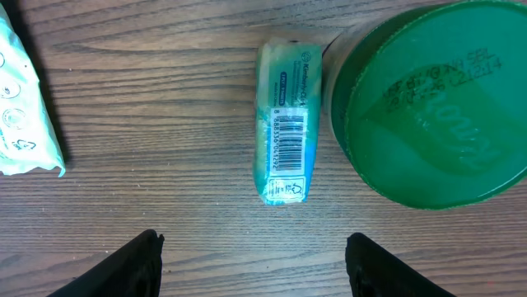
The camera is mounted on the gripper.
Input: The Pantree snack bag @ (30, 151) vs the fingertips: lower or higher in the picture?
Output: Higher.
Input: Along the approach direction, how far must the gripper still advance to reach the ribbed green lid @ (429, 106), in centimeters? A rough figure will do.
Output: 1 centimeter.
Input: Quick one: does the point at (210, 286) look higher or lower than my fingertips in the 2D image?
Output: Lower.
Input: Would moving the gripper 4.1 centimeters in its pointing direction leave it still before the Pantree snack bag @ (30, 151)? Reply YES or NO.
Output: YES.
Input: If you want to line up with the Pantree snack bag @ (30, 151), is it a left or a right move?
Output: Left.
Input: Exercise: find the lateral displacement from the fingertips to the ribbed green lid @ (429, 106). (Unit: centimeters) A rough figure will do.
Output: 5 centimeters to the right.
